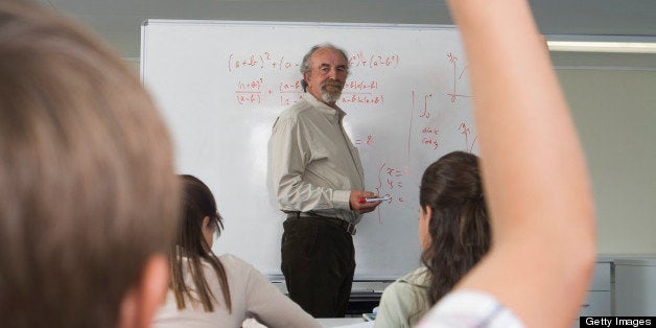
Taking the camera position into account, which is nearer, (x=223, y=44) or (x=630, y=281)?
(x=223, y=44)

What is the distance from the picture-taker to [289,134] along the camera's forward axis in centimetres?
389

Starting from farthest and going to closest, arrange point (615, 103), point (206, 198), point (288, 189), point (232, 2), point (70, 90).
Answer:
point (615, 103) → point (232, 2) → point (288, 189) → point (206, 198) → point (70, 90)

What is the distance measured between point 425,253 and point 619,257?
4.67m

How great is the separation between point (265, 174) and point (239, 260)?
2077mm

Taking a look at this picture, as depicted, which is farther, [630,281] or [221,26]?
[630,281]

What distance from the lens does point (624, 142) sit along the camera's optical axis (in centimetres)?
673

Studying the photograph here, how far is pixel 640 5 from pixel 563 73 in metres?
1.45

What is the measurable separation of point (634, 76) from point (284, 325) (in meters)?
5.59

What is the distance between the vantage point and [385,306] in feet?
6.23

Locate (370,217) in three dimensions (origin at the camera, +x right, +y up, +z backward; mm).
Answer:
(214, -272, -4098)

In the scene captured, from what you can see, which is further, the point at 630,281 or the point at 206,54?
the point at 630,281

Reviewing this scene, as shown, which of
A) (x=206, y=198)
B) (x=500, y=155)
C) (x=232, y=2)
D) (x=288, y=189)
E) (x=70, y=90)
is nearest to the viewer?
(x=70, y=90)

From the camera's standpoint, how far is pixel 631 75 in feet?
22.2

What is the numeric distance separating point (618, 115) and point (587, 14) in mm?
1469

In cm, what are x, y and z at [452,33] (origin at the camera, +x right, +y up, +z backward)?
(65, 68, -423)

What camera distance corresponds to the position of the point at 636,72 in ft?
22.2

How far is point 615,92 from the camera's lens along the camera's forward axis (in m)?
6.77

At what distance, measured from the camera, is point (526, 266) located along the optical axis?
358 mm

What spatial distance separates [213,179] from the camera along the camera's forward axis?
4.05 metres

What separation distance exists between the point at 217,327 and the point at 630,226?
18.5ft

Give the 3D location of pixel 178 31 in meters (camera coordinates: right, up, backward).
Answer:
(-0.75, 0.67, -4.07)

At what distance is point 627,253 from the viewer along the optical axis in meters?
6.77
